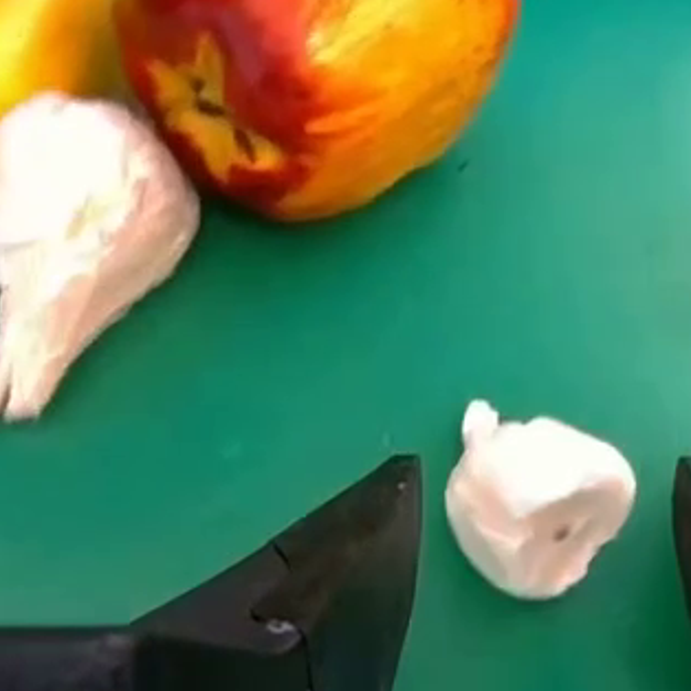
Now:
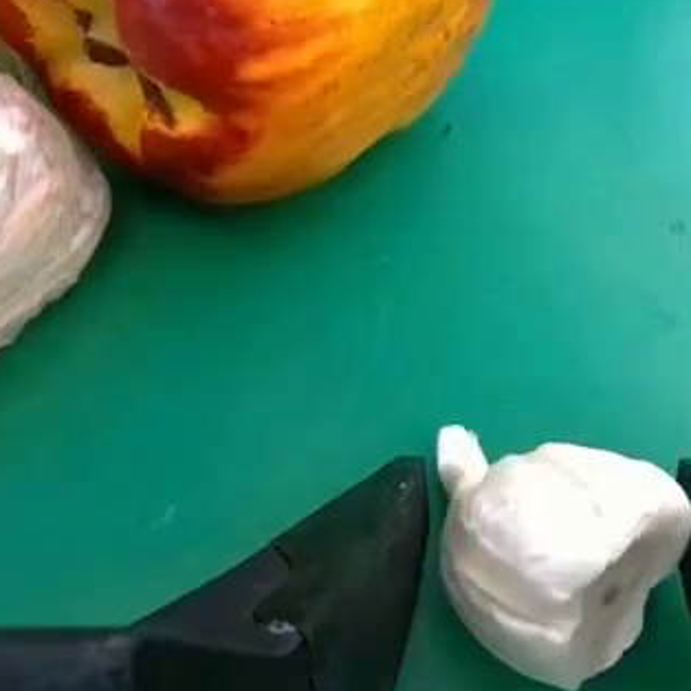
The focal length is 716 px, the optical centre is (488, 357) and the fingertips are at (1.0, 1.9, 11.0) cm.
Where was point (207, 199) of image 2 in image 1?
[275, 216]
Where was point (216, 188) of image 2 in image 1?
[282, 208]
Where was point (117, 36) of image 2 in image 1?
[221, 98]
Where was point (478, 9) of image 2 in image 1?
[485, 80]
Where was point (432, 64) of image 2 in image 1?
[448, 120]
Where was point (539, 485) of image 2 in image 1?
[526, 446]
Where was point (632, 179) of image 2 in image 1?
[617, 208]
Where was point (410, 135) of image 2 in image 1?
[432, 170]
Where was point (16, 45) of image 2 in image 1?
[143, 98]
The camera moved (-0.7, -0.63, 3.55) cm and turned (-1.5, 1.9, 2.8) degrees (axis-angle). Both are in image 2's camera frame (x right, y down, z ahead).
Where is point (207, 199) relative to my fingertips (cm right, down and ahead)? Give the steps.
Match in image 1: (275, 216)
Lens distortion: small
With the camera's turn undone = (275, 216) rotated by (1.5, -1.9, -2.8) degrees = (240, 206)
Shift in x = 240 - 207 = 33 px
Pixels from centre = 240 - 488 = -248 px
Depth = (focal length · move right - pixels from centre · move ahead) / shift = (716 · (-0.7) - (-248) · 3.55) / 33 = (-501.2 - (-880.4)) / 33 = 379.2 / 33 = 11.5 cm
Right of the camera = (x - centre x) · depth / focal length = (207 - 488) · 11.5 / 716 = -4.5 cm
Down from the camera = (y - centre y) · depth / focal length = (199 - 357) · 11.5 / 716 = -2.5 cm
From the fingertips = (right, down, depth) - fingertips = (-4.5, -2.5, 11.5) - (1.0, 1.9, 11.0) = (-5.5, -4.4, 0.5) cm
Is that point where the fingertips would close? no
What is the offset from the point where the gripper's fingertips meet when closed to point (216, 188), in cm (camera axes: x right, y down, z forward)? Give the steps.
Match in image 1: (282, 208)
Lens distortion: small
With the camera's turn undone = (282, 208) rotated by (1.5, -1.9, -2.8) degrees = (247, 198)
Shift in x = 247 - 216 = 31 px
Pixels from centre = 247 - 488 = -241 px
Depth = (focal length · move right - pixels from centre · move ahead) / shift = (716 · (-0.7) - (-241) · 3.55) / 31 = (-501.2 - (-855.55)) / 31 = 354.35 / 31 = 11.4 cm
Right of the camera = (x - centre x) · depth / focal length = (216 - 488) · 11.4 / 716 = -4.3 cm
Down from the camera = (y - centre y) · depth / focal length = (188 - 357) · 11.4 / 716 = -2.7 cm
From the fingertips = (right, down, depth) - fingertips = (-4.3, -2.7, 11.4) - (1.0, 1.9, 11.0) = (-5.3, -4.6, 0.4) cm
Is that point where the fingertips would close? no
